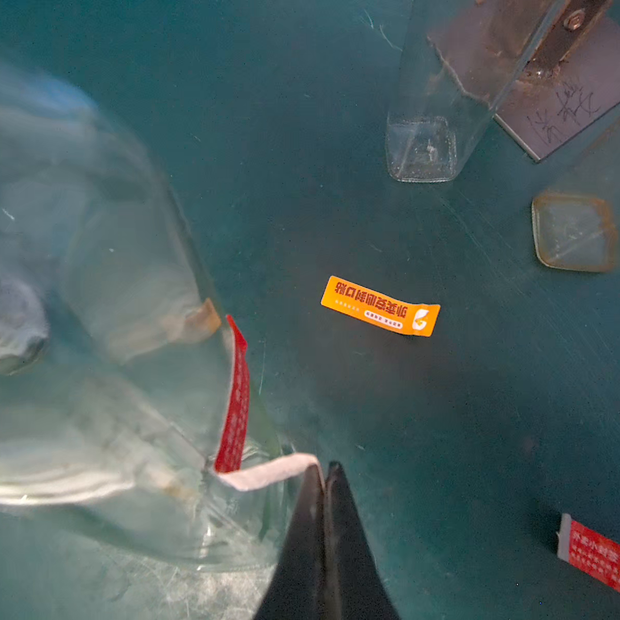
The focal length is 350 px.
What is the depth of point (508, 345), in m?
0.232
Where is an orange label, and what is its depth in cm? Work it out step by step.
Pixel: (411, 319)
Edges: (324, 292), (434, 323)
Span in pixels = sqrt((434 - 324)^2 + (323 - 292)^2) = 114 px
Real span: about 7.5 cm
Depth = focal length * real span / span in pixels = 350 * 7.5 / 114 = 23.0 cm
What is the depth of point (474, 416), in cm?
22.0
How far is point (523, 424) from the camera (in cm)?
21.8
